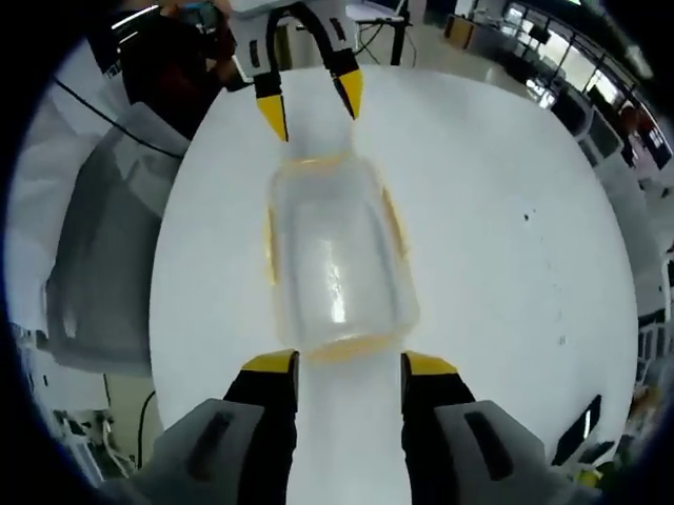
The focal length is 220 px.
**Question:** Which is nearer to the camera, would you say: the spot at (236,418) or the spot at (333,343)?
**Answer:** The spot at (236,418)

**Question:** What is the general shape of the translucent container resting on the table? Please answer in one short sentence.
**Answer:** The container is roughly rectangular with rounded corners.

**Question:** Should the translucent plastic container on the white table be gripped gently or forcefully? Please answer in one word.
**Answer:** Gently

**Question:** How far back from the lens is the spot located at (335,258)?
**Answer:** 24.6cm

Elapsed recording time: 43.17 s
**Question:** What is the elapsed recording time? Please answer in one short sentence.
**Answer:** The elapsed recording time is 43.17 s.

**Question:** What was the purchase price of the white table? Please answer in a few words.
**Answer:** The photo cannot tell.

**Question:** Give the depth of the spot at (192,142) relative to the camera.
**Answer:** 33.2cm

